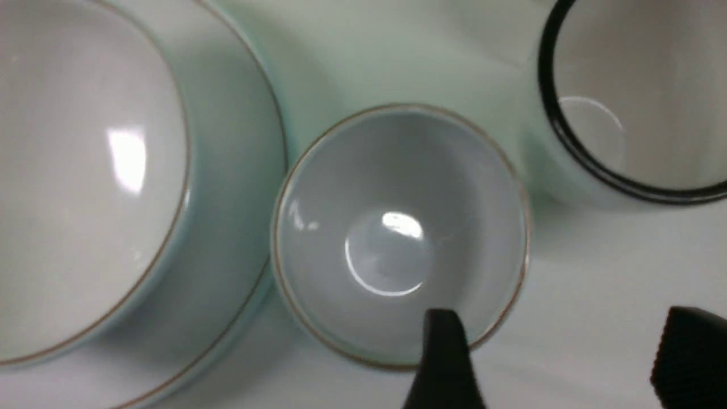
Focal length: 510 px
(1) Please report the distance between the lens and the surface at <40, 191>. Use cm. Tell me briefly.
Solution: About 21.0cm.
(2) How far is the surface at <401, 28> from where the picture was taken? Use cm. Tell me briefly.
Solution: 23.5cm from the camera.
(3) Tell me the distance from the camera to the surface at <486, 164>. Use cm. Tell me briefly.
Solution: 15.3cm or so.
